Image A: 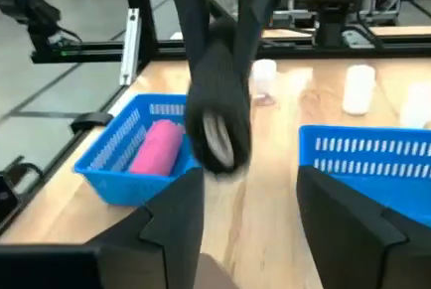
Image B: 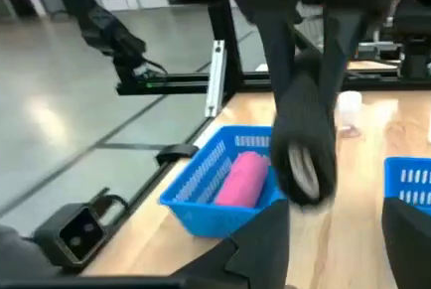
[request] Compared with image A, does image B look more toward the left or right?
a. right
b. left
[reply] b.
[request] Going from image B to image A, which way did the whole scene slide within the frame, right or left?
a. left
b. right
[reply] a.
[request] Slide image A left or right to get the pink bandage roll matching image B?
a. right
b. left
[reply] a.
